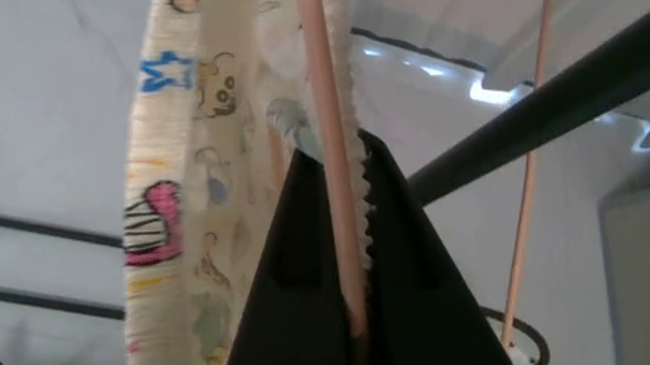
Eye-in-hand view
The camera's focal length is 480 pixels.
**Along the viewing direction, how far away is the surface at (65, 72)?**
Approximately 1.07m.

**In this picture, how far from the camera is the surface at (627, 178)?**
Approximately 1.43m.

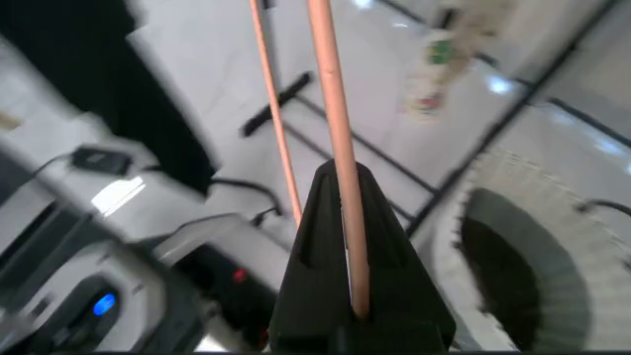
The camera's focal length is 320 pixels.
**Along the viewing direction, how far away is the surface at (565, 105)?**
Approximately 1.29m.

**In this picture, how far from the camera is the surface at (432, 200)?**
Approximately 1.12m.

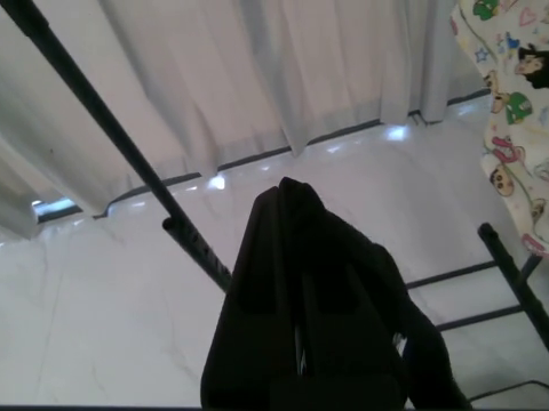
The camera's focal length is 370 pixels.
**Along the viewing direction, how far away is the surface at (349, 62)?**
Approximately 1.37m.

**In this picture, how far from the camera is the surface at (367, 185)?**
Approximately 1.42m.

